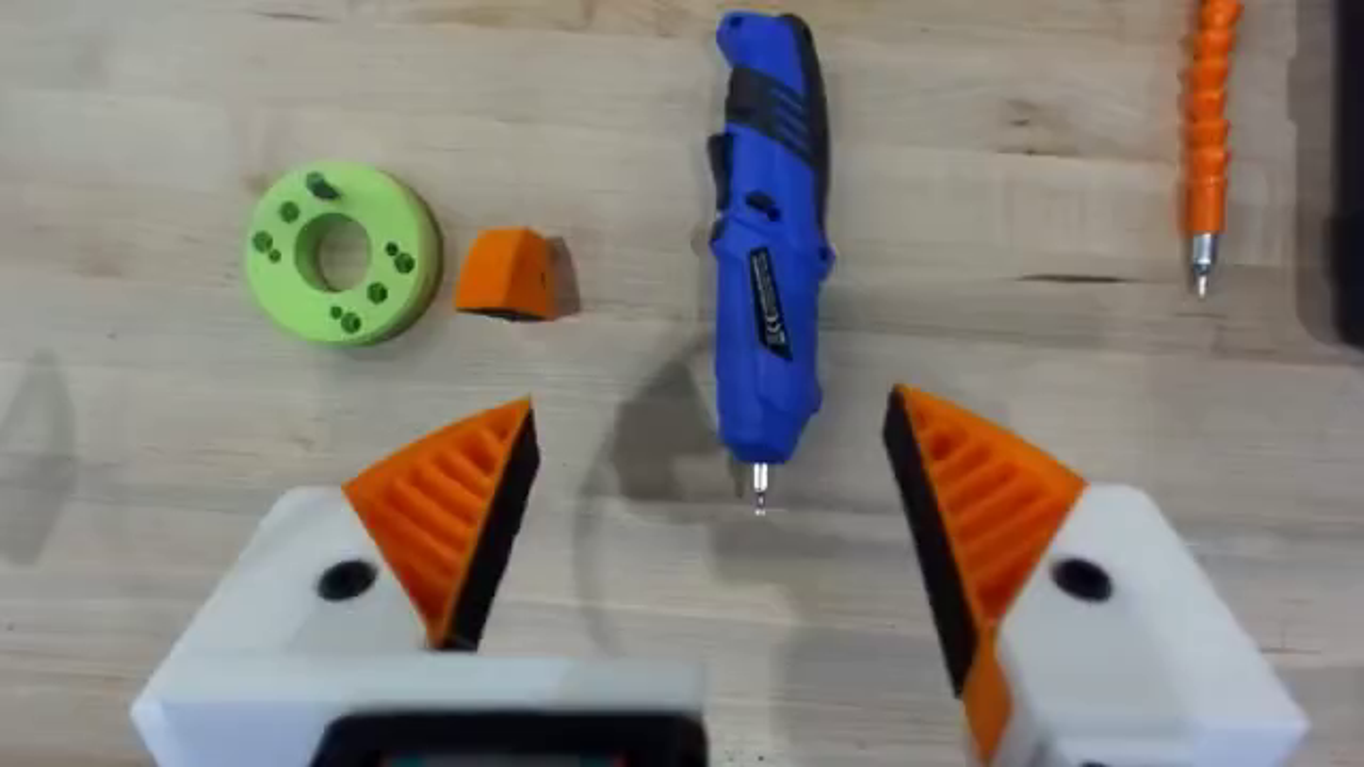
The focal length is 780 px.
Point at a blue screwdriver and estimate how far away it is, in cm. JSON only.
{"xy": [770, 235], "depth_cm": 34.2}
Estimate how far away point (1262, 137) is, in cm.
37.4
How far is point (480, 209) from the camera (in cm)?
38.8
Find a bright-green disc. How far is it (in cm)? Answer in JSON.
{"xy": [342, 254], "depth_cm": 38.9}
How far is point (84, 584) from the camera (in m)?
0.399
